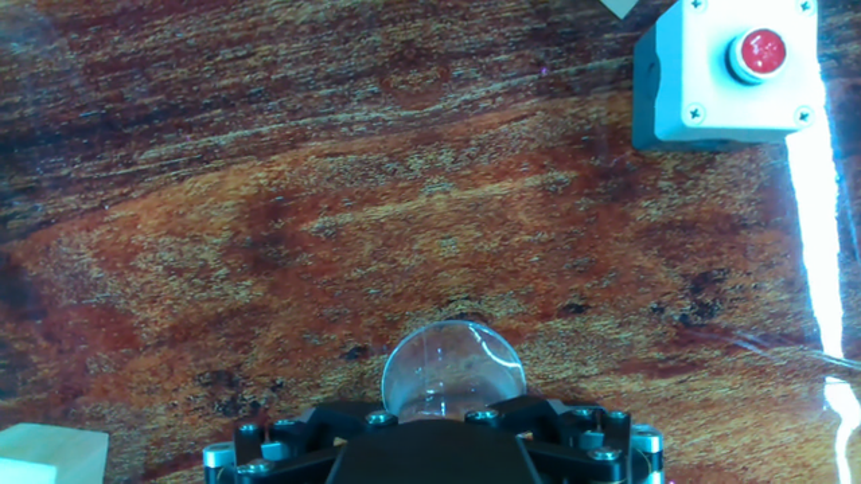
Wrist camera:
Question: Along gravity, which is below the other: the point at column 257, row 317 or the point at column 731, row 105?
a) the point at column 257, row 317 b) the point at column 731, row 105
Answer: a)

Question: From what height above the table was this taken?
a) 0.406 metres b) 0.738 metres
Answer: a)

